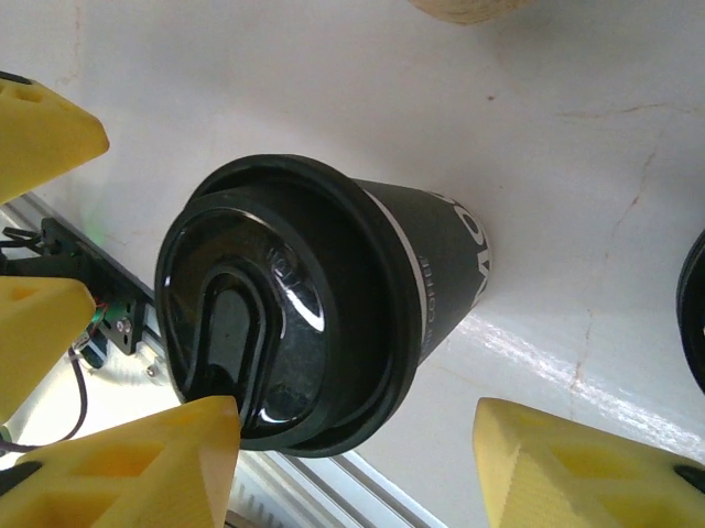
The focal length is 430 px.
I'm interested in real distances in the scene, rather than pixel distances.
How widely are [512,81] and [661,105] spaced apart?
56 mm

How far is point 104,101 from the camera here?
379 millimetres

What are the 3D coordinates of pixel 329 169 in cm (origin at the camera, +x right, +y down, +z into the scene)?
(-0.5, -2.5, 11.3)

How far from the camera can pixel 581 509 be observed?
0.178 feet

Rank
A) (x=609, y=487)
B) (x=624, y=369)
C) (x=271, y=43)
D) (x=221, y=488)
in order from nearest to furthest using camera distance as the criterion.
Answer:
1. (x=609, y=487)
2. (x=221, y=488)
3. (x=624, y=369)
4. (x=271, y=43)

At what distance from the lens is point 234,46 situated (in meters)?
0.28

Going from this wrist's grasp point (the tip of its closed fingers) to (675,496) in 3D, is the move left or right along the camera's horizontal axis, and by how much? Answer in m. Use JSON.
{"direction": "right", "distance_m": 0.042}

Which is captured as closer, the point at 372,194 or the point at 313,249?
the point at 313,249

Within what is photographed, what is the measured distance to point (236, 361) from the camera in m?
0.11

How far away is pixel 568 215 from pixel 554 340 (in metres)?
0.06

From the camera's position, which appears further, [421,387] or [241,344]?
[421,387]

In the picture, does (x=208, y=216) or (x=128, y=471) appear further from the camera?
(x=208, y=216)

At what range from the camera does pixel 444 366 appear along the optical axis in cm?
22.3

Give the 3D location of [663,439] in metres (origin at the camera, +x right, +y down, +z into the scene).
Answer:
(0.125, 0.070, 0.171)

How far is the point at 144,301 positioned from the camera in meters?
0.39

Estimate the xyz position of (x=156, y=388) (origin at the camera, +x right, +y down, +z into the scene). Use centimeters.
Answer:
(-18.2, 11.8, 40.6)

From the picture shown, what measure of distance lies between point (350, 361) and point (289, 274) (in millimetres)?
25

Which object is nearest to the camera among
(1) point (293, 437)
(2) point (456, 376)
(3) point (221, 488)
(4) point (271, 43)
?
(3) point (221, 488)

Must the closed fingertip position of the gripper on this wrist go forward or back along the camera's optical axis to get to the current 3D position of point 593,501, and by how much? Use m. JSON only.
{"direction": "back", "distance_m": 0.038}

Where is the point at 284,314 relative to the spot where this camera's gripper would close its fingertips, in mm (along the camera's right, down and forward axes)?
(-17, -22, 10)

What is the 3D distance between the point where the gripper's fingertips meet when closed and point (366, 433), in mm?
21

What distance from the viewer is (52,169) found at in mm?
190

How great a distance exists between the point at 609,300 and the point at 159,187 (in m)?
0.32

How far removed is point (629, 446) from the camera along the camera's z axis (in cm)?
7.0

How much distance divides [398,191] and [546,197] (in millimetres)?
74

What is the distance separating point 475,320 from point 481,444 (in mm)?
125

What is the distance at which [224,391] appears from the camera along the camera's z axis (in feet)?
0.38
